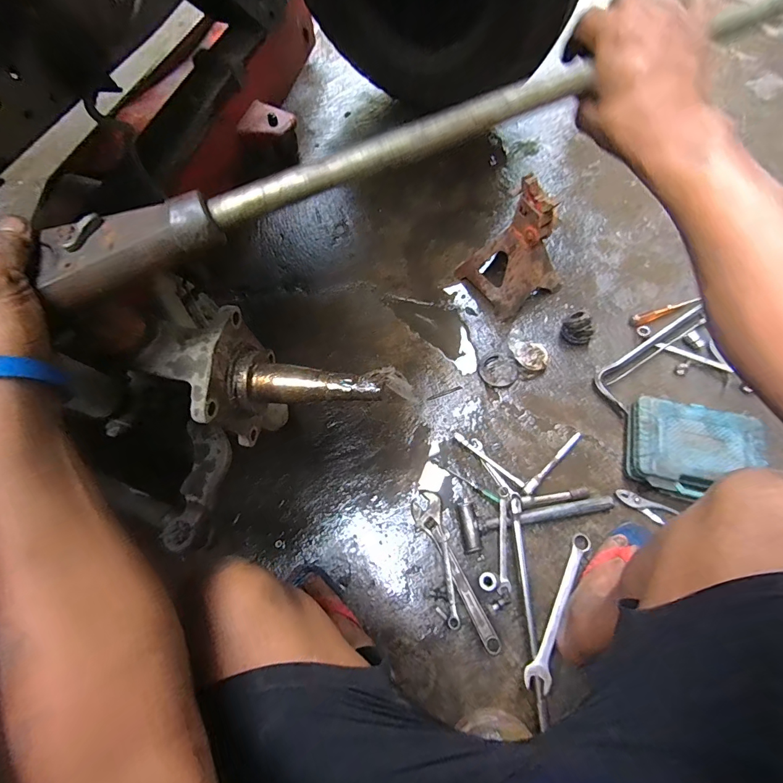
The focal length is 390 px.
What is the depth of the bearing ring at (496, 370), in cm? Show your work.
Opposite edges: (477, 371), (519, 371)
True size across the view ≈ 9.7 cm
Apparent size = 519 - 477 = 42 px
Distance = focal length * true size / apparent size = 390 * 9.7 / 42 = 90.1 cm
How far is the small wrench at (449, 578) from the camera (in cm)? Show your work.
Opposite edges: (440, 527), (455, 630)
True size across the view ≈ 19.9 cm
Apparent size = sqrt((455 - 440)^2 + (630 - 527)^2) = 104 px
Distance = focal length * true size / apparent size = 390 * 19.9 / 104 = 74.6 cm
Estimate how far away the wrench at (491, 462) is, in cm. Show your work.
Opposite edges: (453, 433), (528, 494)
True size across the view ≈ 20.4 cm
Apparent size = sqrt((528 - 453)^2 + (494 - 433)^2) = 97 px
Distance = focal length * true size / apparent size = 390 * 20.4 / 97 = 82.0 cm
